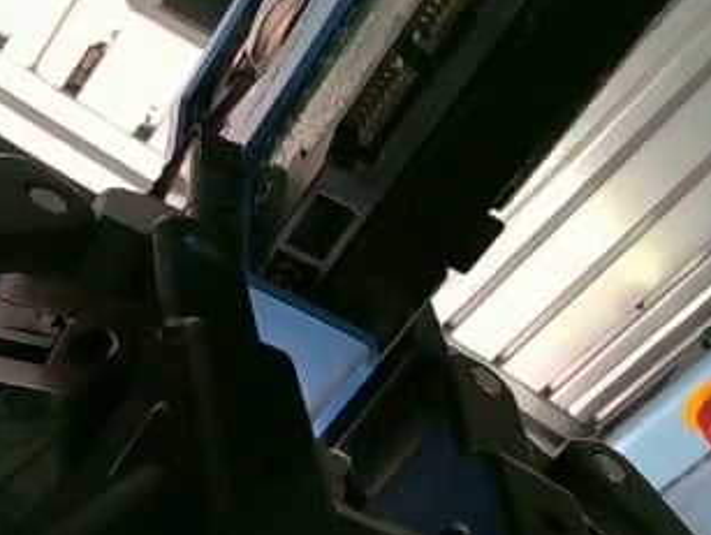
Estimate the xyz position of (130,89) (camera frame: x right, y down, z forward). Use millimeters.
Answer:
(-107, -85, 428)

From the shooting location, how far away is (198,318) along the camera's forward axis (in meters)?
0.10

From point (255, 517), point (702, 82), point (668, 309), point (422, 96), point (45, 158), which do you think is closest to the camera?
point (255, 517)

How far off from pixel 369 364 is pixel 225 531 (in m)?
0.06

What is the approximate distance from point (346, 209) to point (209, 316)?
0.117 feet

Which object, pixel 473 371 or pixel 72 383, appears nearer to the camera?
pixel 72 383

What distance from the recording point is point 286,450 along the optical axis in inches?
3.42

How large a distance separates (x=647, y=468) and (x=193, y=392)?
492 millimetres

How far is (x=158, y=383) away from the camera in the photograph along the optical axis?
0.10m

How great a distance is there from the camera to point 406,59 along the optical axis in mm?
126

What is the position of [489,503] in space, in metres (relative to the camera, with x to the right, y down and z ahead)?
(0.015, 0.026, 0.103)

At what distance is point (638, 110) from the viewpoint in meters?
0.47

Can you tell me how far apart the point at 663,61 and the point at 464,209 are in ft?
1.17

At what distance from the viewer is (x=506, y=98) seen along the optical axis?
4.96 inches

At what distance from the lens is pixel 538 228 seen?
0.49 m

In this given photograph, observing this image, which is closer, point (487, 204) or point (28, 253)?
point (28, 253)

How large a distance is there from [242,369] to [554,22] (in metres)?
0.06

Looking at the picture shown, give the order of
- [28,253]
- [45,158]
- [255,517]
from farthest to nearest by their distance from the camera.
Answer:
[45,158], [28,253], [255,517]

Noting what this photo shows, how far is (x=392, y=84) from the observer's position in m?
0.13

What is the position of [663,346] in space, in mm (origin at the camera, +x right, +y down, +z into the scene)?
(172, 45, 544)

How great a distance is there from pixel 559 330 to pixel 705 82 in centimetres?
15.1

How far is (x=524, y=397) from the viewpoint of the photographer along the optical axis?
0.55 metres

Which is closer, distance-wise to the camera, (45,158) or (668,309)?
(45,158)
